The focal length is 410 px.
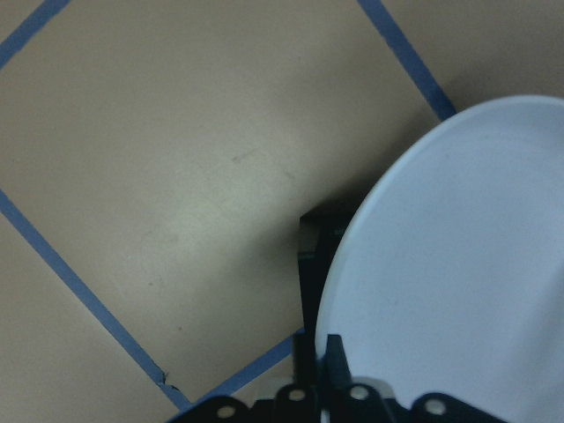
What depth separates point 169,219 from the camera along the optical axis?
0.241m

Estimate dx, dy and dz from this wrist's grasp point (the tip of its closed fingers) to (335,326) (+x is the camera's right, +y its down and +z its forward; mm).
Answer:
(9, -9, 15)

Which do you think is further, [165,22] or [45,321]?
[45,321]

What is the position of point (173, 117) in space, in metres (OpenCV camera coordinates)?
(-0.062, -0.054, 0.229)

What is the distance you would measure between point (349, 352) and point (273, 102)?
13.5cm

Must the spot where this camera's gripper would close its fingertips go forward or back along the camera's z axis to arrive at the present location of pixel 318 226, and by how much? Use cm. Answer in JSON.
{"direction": "forward", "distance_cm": 5.1}

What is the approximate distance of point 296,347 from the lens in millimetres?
146

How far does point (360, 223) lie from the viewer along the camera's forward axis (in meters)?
0.169

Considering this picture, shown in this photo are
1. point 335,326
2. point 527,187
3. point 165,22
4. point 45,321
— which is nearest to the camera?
point 335,326

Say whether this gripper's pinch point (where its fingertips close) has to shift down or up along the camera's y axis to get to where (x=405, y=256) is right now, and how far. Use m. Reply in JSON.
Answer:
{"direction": "up", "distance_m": 0.037}

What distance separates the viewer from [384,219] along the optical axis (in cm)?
17.7

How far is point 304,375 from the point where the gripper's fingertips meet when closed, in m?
0.035

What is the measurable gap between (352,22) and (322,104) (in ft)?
0.146

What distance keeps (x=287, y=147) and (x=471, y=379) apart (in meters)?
0.159

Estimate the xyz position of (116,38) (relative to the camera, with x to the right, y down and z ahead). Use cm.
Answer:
(-9.1, -9.5, 22.2)

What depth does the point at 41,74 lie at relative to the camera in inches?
8.97

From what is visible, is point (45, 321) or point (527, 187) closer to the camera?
point (527, 187)

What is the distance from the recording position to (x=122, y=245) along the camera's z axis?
0.245m

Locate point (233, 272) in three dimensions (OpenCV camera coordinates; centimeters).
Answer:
(-3.0, 3.6, 24.6)

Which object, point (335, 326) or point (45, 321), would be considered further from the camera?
point (45, 321)

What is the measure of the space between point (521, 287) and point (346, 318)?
101mm

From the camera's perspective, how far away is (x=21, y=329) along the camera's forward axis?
10.21 inches

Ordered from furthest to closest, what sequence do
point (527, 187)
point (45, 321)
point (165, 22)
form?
point (45, 321) → point (165, 22) → point (527, 187)

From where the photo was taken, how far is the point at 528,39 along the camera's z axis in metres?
0.213

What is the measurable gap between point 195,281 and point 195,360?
0.053 metres

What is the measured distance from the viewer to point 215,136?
9.06 inches

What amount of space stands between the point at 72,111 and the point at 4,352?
0.534 feet
